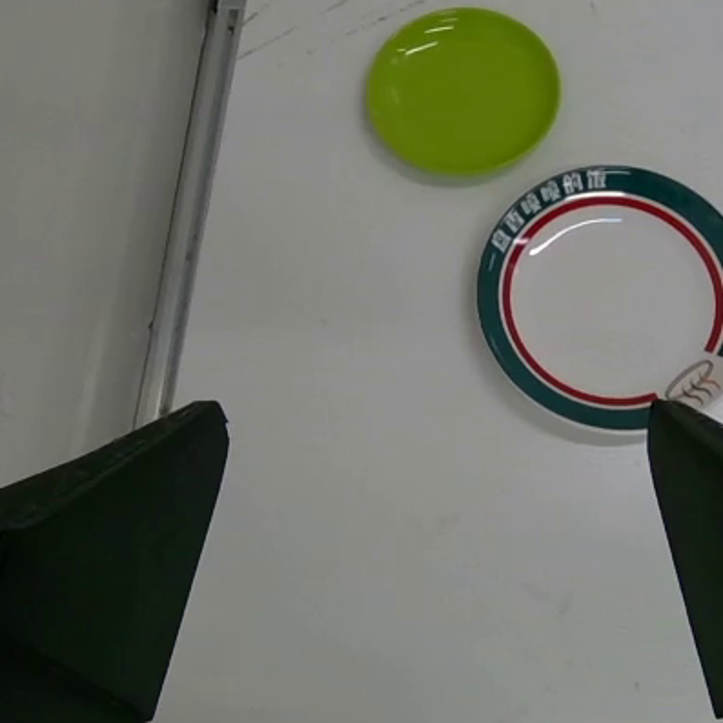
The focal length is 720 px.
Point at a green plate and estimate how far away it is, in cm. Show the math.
Position in the image: (463, 82)
Opposite edges: (366, 91), (558, 91)
Size in the image = 558 - 366 = 192 px
Physical size ≈ 15.1 cm
Depth = focal length · physical size / size in the image = 720 · 15.1 / 192 = 56.6 cm
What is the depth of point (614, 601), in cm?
45.9
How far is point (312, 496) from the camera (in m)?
0.48
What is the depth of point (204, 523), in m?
0.14
